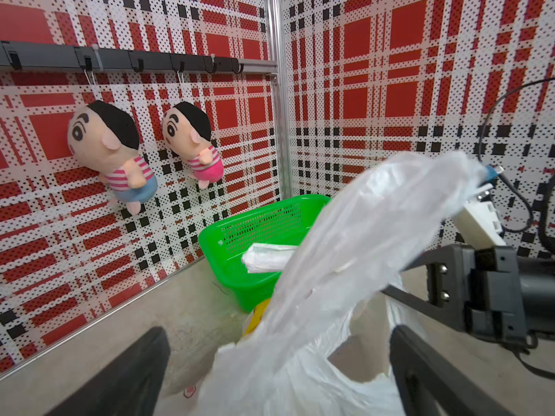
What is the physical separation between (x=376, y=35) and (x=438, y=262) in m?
0.556

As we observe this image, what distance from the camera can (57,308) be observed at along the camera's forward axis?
473mm

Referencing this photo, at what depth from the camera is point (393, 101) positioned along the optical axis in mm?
570

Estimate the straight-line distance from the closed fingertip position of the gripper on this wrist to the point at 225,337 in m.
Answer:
0.374

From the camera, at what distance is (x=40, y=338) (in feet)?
1.508

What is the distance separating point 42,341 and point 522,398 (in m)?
0.795

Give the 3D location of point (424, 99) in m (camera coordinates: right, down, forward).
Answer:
(0.333, -0.231, 0.528)

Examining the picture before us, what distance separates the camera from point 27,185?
0.401 meters

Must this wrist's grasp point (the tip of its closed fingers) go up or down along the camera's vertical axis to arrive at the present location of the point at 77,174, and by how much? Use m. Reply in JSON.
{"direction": "up", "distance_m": 0.110}

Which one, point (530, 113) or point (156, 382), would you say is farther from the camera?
point (530, 113)

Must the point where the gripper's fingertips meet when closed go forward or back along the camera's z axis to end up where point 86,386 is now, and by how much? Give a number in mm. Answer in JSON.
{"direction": "back", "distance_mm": 31}

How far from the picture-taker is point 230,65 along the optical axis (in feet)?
1.936

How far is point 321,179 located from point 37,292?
0.737 metres

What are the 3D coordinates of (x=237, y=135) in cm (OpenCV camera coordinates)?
(-12.1, -20.6, 70.0)

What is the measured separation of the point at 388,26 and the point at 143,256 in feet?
2.531

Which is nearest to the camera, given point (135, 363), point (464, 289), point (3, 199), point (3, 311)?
point (135, 363)

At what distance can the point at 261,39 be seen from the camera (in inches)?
27.13

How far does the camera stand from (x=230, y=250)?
0.625m

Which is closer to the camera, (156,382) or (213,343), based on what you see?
(156,382)

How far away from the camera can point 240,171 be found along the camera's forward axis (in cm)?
74.1

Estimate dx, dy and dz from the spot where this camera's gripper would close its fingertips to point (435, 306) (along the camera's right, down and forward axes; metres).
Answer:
(0.133, 0.028, 0.102)

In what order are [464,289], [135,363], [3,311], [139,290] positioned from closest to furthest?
[135,363] < [464,289] < [3,311] < [139,290]

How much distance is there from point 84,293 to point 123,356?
579 mm

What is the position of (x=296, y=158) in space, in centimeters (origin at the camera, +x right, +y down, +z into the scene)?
(6.6, -16.5, 83.0)

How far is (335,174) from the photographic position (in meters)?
0.744

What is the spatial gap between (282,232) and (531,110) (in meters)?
0.575

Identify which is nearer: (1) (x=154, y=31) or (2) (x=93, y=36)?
(2) (x=93, y=36)
